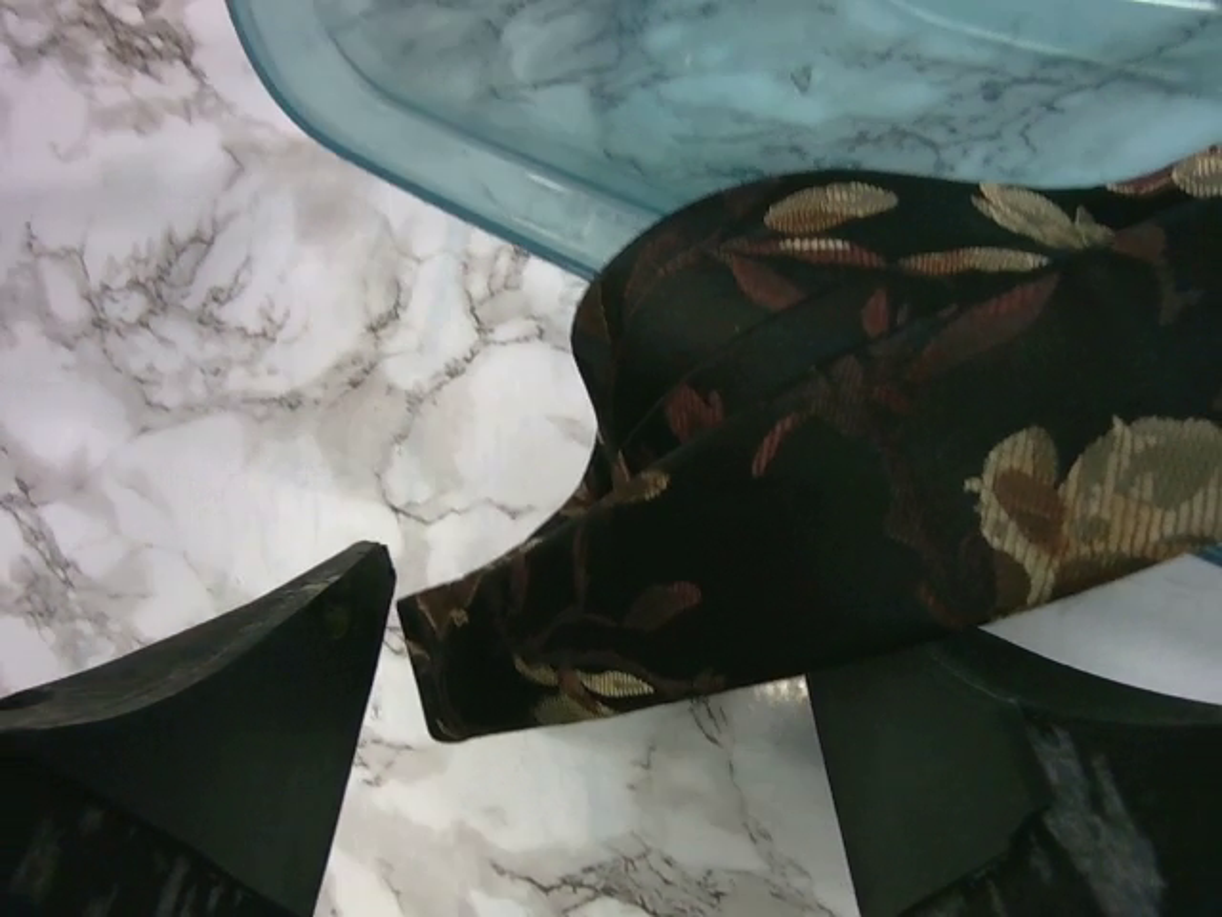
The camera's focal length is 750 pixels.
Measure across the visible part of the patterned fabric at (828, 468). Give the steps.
True span ≈ 5.9 cm
Edge pixels: (768, 182), (868, 653)
Span in pixels = √((868 − 768)² + (653 − 182)²) = 481 px
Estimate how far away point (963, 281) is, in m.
0.084
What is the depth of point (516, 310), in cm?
21.0
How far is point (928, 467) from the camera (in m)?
0.076
